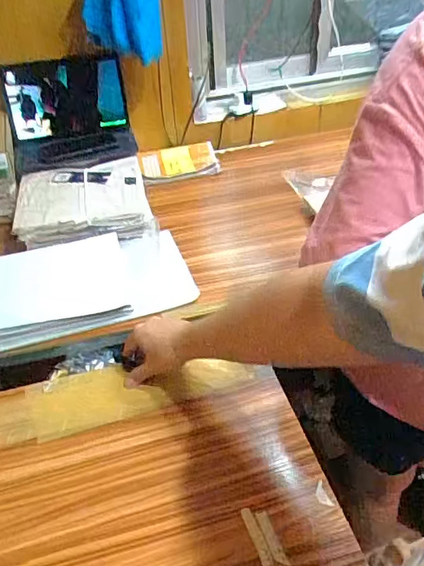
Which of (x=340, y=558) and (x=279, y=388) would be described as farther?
(x=279, y=388)

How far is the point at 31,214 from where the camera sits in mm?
899

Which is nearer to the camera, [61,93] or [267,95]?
[61,93]

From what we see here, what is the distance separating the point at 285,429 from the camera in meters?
0.63

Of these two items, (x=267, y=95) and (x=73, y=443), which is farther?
(x=267, y=95)

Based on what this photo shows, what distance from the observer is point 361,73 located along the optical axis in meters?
1.32

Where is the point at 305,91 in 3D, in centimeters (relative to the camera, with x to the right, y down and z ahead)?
(25.3, -51.6, 130.7)

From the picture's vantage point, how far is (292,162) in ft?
3.89

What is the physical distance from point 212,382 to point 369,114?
1.327ft

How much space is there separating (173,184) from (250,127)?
318 millimetres

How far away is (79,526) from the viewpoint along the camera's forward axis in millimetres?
538

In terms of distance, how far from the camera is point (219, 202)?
1.07m

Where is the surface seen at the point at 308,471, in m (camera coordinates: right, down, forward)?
(0.120, 0.234, 0.578)

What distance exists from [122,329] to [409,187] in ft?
1.64

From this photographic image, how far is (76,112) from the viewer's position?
1059 mm

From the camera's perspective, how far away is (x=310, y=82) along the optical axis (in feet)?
4.28

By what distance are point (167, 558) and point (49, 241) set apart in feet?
2.00

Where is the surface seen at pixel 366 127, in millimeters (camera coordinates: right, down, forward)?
(158, -159, 494)

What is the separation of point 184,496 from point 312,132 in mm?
1039

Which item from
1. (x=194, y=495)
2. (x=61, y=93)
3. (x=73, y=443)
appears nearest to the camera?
(x=194, y=495)

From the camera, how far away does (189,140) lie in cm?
125.1

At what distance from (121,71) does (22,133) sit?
0.837 feet

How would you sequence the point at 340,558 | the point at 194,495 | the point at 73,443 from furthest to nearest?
the point at 73,443 > the point at 194,495 > the point at 340,558
